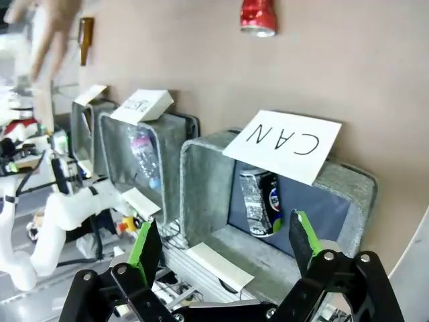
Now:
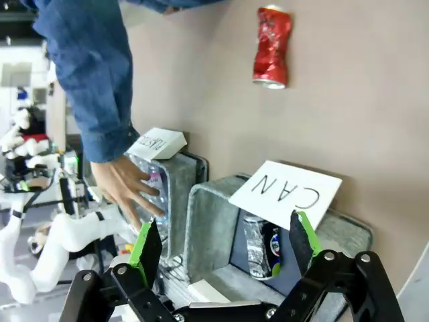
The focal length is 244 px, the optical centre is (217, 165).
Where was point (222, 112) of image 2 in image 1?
[210, 66]
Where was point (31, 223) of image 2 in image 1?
[29, 210]
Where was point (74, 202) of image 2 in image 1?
[67, 182]
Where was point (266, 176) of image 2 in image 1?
[261, 125]
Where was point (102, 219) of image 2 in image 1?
[96, 193]
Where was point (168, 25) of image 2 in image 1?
out of view
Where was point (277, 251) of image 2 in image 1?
[276, 206]
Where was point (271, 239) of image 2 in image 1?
[269, 193]
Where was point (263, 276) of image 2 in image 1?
[264, 232]
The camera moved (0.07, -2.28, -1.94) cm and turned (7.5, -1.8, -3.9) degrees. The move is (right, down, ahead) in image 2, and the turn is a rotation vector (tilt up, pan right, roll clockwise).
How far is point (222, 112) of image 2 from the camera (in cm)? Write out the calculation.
Match in image 1: (210, 66)
Lens distortion: too large to triangulate
Depth by eye ~ 46.0 cm
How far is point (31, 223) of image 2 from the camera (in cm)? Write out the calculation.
Match in image 1: (29, 210)
Lens distortion: too large to triangulate
Depth by eye ~ 372.0 cm
